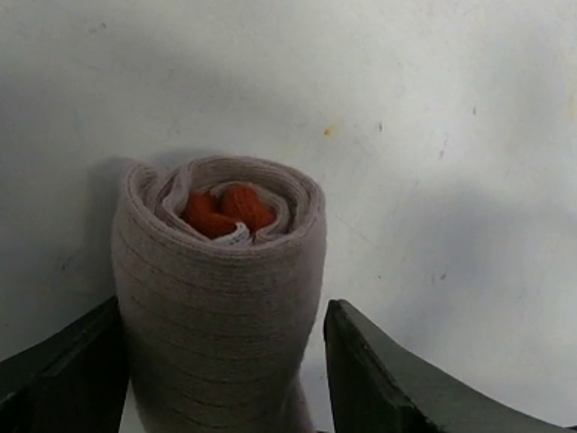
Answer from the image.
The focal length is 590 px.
### Checking: how far is pixel (173,298) from my camera right now (millimeters)? Tell me briefly.
Approximately 116 millimetres.

### Checking: how far is pixel (450,267) from my camera right now (millimeters)? Tell me briefly.
Approximately 243 millimetres.

### Checking: how far is pixel (36,252) from my camera right now (millimeters)? Tell me briefly.
Approximately 129 millimetres.

### Checking: how far is pixel (234,104) from my camera right now (millimeters)? Tell me briefly.
Approximately 151 millimetres.

### Checking: how far is pixel (387,6) from my camera right now (millimeters)? Tell me briefly.
Approximately 174 millimetres.

### Checking: how far is pixel (294,39) from my camera right now (millimeters)? Tell me briefly.
Approximately 157 millimetres.

